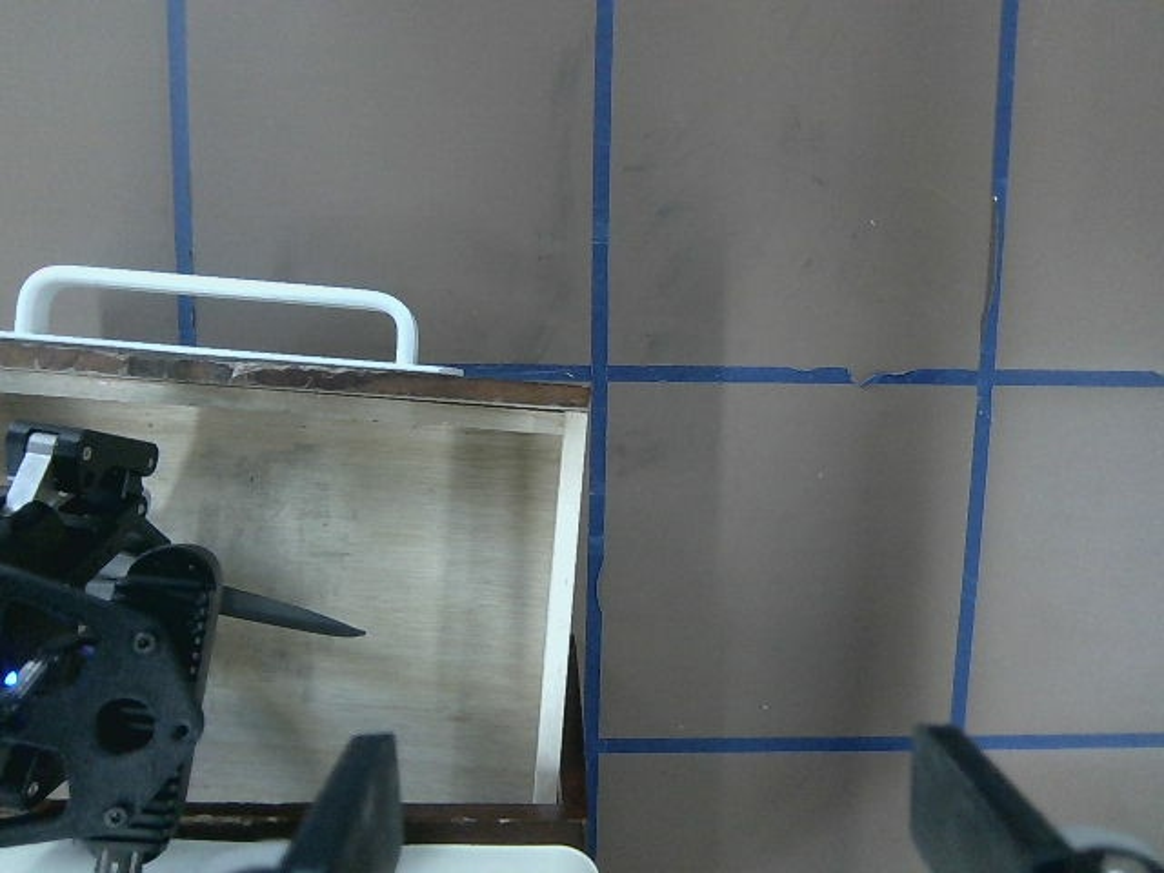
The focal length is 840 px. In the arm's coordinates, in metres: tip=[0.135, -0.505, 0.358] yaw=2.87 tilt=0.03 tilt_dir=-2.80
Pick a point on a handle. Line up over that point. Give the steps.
Handle: at (46, 282)
Where the gripper would land: (593, 486)
Offset right in the image ≈ -0.232 m
Offset up in the image ≈ 0.113 m
Image right, in the arm's axes = (cos(yaw), sin(yaw)) = (cos(2.87), sin(2.87)) = (-0.963, 0.268)
Image up, in the arm's axes = (-sin(yaw), cos(yaw)) = (-0.268, -0.963)
Move = offset right · image right + offset up · image up = -0.232 · (-0.963, 0.268) + 0.113 · (-0.268, -0.963) = (0.193, -0.171) m
Goal = tip + move = (0.135, -0.505) + (0.193, -0.171) = (0.328, -0.676) m
Length of the move = √(0.193² + (-0.171)²) = 0.258 m
Lined up to begin with (within 0.02 m)? 0.258 ≥ 0.02, so no
